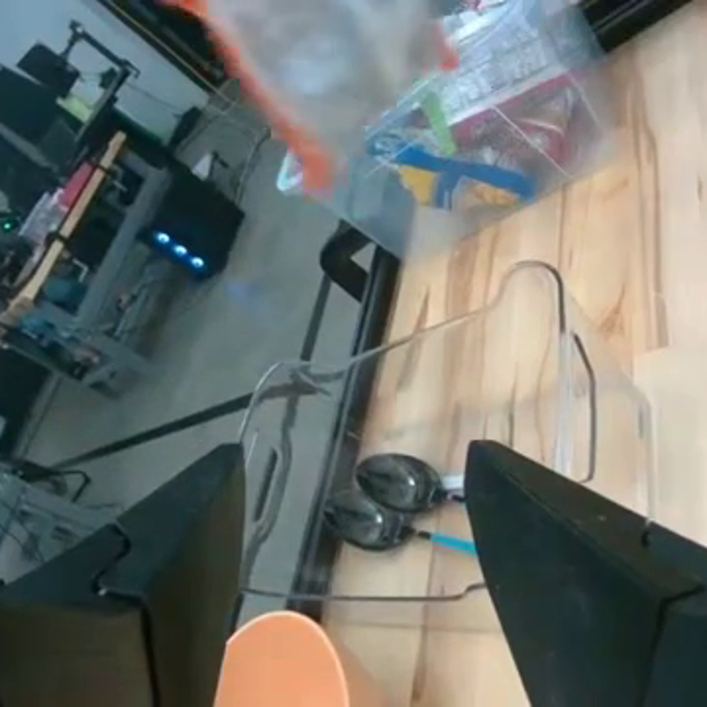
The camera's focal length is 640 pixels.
Query: How far must you still advance to be level with the container near 488,136, in cm?
Result: 42.0
Query: up or down, gripper frame, gripper line to the container near 488,136, how far
Use cm. Use signs: + is down.
Result: -5.1
Query: can u tell if the container near 488,136 is left or right of gripper
Result: right
